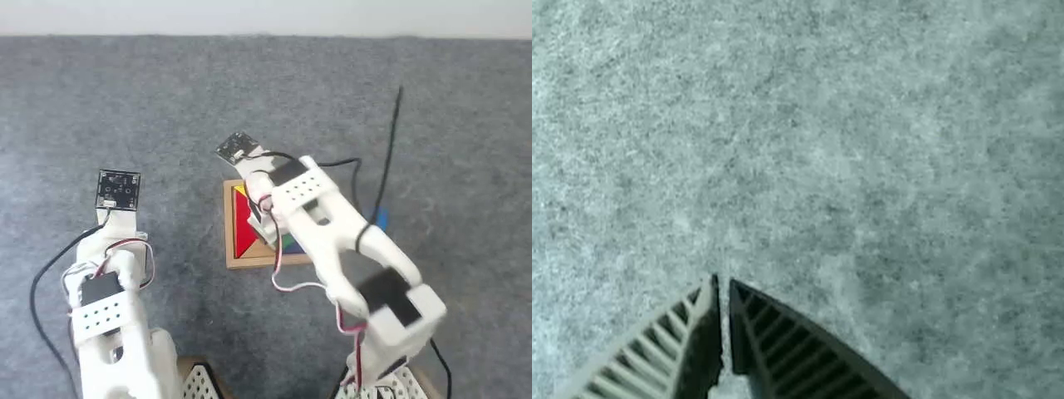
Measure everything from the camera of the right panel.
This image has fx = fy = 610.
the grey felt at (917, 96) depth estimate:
6.7 inches
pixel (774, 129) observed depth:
7.0 inches
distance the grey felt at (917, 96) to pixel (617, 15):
4.0 inches
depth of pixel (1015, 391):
5.8 inches
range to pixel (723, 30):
7.4 inches
